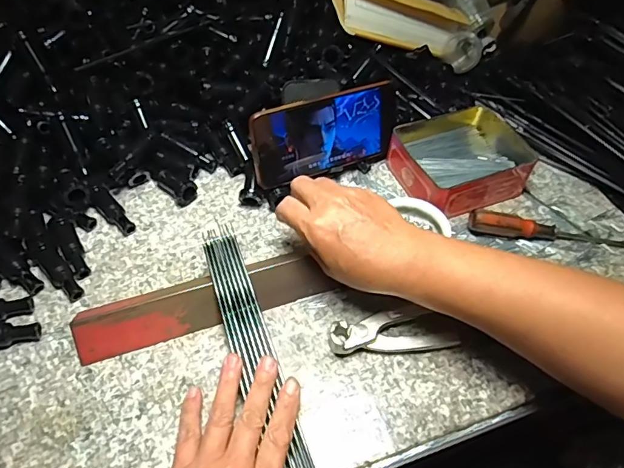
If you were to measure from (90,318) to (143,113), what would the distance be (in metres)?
0.24

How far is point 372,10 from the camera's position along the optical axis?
1.878 feet

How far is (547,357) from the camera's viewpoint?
1.044 ft

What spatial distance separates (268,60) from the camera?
0.52m

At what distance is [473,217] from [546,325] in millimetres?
172

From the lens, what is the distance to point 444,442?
354 millimetres

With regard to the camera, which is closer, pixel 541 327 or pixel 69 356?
pixel 541 327

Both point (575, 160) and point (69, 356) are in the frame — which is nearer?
point (69, 356)

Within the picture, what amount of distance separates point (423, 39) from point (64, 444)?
1.956 feet

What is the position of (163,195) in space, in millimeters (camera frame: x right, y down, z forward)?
(-158, -41, 491)

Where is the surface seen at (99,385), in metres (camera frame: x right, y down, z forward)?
(-0.164, 0.117, 0.364)

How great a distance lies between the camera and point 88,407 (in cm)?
35.4

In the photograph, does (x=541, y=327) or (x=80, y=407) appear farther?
(x=80, y=407)

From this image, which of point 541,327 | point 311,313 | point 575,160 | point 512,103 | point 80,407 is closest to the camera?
point 541,327

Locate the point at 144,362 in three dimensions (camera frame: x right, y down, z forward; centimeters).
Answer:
(-13.4, 10.2, 37.7)

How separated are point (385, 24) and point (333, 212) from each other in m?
0.35

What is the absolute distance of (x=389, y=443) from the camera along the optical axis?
349 mm

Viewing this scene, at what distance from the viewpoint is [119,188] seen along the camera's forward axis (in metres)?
0.49

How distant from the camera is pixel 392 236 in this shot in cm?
35.8

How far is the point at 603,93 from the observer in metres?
0.54

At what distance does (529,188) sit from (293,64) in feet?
0.96

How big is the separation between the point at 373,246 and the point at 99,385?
0.24 m

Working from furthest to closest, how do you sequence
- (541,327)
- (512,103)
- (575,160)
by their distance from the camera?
1. (512,103)
2. (575,160)
3. (541,327)
